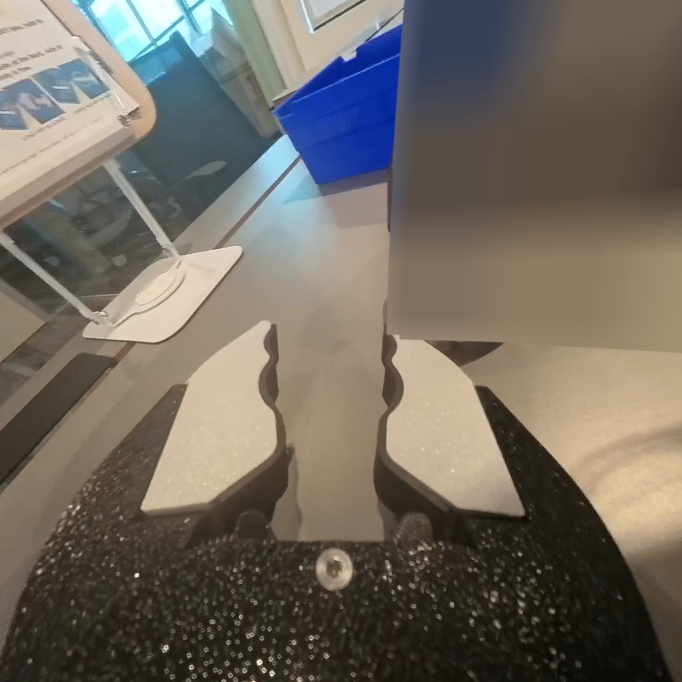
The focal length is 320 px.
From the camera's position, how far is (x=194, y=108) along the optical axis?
43.61 inches

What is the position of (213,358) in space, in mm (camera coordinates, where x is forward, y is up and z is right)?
(103, -6, -42)

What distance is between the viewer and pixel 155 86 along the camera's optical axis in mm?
1036

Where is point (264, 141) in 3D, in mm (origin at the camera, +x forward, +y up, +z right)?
(1287, 797, -312)

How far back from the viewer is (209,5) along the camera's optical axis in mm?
3361

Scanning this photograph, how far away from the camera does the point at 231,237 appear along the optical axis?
1.532 ft

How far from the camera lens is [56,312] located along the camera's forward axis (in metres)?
3.034

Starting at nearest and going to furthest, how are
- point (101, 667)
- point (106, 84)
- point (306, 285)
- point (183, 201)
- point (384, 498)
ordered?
point (101, 667) < point (384, 498) < point (306, 285) < point (106, 84) < point (183, 201)

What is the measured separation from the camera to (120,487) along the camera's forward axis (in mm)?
63

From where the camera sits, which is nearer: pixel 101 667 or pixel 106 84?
pixel 101 667

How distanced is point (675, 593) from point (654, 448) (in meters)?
0.049

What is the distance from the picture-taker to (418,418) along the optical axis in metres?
0.082

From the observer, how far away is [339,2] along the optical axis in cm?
328.2

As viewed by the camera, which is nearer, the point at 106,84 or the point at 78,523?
the point at 78,523

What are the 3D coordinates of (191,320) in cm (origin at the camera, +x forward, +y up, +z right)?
(34.4, 2.1, -16.5)

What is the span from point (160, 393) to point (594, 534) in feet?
0.982

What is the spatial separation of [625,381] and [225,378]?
0.171 metres

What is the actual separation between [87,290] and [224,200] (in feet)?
11.039

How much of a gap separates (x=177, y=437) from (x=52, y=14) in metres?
0.519

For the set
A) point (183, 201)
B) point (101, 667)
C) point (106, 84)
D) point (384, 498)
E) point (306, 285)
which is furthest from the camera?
point (183, 201)

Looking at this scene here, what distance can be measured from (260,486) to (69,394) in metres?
0.392

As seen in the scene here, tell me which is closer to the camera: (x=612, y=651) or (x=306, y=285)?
(x=612, y=651)

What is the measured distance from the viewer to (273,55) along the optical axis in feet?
11.673
